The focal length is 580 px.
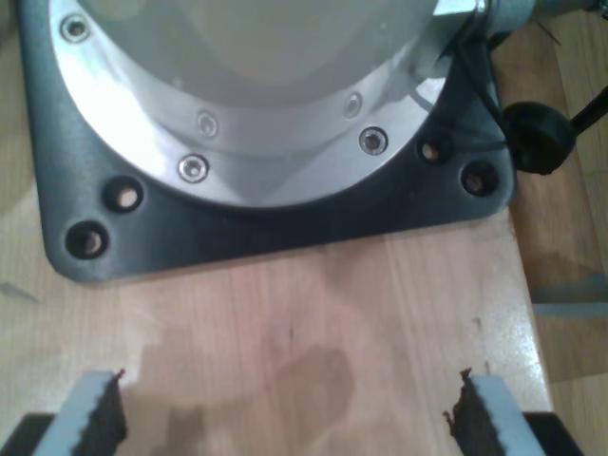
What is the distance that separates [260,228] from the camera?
6.66 inches

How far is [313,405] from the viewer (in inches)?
7.07

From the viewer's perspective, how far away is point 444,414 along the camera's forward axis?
0.183 meters

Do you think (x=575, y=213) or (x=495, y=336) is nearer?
(x=495, y=336)

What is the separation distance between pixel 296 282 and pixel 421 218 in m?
0.045

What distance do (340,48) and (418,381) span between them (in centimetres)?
12.7

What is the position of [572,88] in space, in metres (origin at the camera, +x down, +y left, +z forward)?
(-0.262, -0.490, 1.071)

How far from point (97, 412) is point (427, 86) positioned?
120 mm

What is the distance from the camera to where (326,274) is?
185mm

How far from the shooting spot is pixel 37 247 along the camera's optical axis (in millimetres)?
178

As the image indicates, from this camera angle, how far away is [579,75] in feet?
3.528

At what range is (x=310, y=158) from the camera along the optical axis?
14.8 cm

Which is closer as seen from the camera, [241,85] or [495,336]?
[241,85]

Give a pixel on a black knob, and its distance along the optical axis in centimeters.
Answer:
(538,139), 19.1 centimeters

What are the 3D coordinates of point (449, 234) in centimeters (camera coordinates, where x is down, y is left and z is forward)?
(0.1, -4.7, 19.0)

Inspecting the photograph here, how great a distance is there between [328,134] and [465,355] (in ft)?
0.316

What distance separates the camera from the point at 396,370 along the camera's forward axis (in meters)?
0.183

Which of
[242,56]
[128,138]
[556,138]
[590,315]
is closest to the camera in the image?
[242,56]
